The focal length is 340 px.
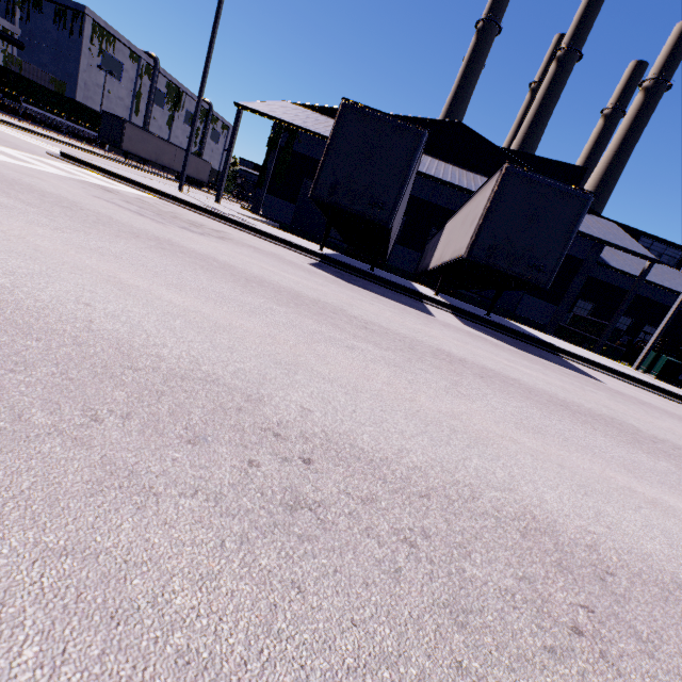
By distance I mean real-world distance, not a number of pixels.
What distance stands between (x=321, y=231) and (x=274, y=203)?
163 inches

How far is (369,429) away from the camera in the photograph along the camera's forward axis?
7.39 ft

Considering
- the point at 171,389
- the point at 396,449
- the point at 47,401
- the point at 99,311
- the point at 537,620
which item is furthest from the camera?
the point at 99,311

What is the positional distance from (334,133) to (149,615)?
36.7ft

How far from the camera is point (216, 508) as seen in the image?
1283 mm

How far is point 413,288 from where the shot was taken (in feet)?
43.6

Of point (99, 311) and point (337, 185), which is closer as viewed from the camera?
point (99, 311)

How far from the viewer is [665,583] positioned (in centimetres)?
186

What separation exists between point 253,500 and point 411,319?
255 inches

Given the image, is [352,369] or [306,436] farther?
[352,369]

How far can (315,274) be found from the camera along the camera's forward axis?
8.64m

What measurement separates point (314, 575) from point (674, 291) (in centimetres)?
3183

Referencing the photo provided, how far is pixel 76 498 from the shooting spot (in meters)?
1.13

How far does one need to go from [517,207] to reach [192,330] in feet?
33.3

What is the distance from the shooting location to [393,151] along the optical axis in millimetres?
9727

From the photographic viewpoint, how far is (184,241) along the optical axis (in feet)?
20.6

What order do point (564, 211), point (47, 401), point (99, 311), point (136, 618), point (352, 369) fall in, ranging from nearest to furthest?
point (136, 618)
point (47, 401)
point (99, 311)
point (352, 369)
point (564, 211)

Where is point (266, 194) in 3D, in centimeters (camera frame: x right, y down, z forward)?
(-559, -1106, 2575)

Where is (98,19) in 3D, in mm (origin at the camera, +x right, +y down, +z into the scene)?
(-31859, -42222, 44812)

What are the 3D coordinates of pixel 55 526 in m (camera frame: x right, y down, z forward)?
(-0.86, 0.56, 1.02)

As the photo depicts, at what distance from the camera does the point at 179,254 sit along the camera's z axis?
16.8ft

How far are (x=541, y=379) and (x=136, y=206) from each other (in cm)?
984
